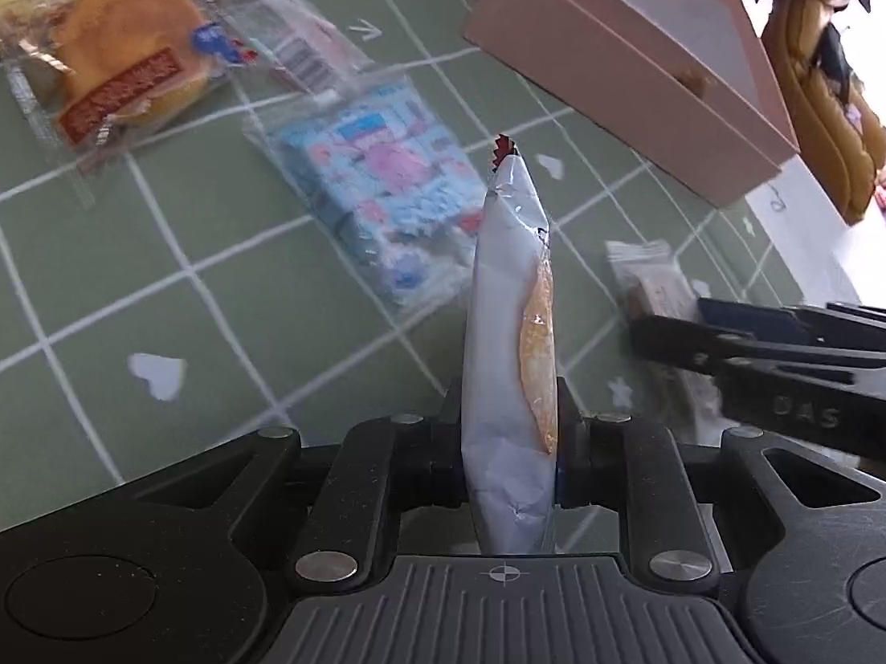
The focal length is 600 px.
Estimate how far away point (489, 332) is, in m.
0.101
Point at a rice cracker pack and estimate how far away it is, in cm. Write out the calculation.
Pixel: (510, 350)
Edges: (464, 353), (554, 353)
Size in pixels = 554 - 464 = 90 px
Physical size ≈ 1.5 cm
Distance = focal length × physical size / size in pixels = 600 × 1.5 / 90 = 10.0 cm
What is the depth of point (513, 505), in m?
0.092
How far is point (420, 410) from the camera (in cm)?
19.1
